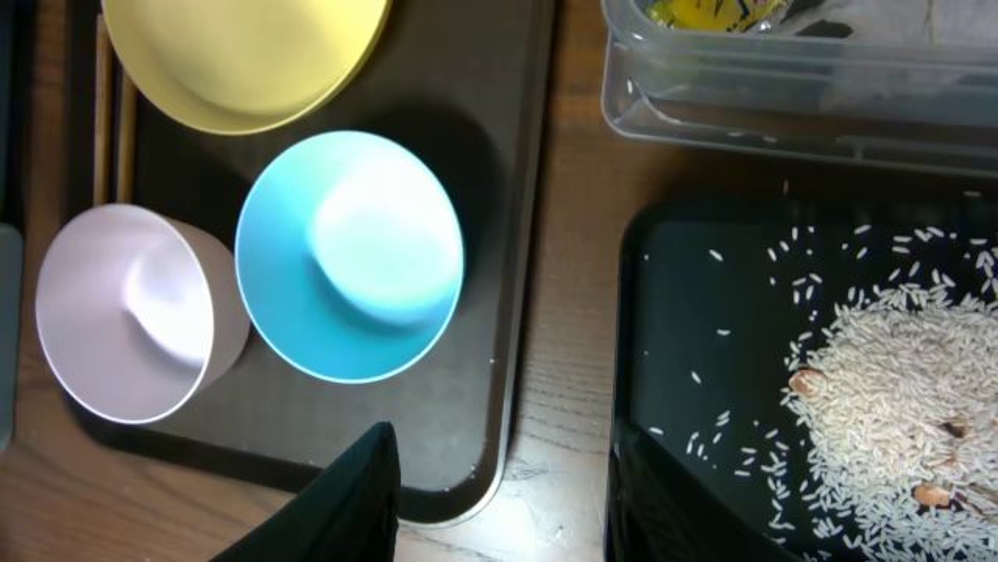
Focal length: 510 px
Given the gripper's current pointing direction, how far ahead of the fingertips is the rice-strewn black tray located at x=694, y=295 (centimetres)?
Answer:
15.3cm
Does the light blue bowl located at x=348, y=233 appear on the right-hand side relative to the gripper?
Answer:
No
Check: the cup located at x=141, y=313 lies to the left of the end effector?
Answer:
Yes
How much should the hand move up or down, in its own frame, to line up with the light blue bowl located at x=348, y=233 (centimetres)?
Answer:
2.5cm down
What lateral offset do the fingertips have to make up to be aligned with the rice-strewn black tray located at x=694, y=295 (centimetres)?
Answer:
9.8cm to the right
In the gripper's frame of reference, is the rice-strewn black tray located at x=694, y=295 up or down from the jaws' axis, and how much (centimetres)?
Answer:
4.0cm down
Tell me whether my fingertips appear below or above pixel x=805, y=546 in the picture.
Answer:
Above
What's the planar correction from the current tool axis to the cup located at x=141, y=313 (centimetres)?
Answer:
22.9cm to the left, 8.3cm down
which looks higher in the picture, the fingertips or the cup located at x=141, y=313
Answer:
The cup located at x=141, y=313
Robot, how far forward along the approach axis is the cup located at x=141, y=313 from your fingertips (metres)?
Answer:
0.212m
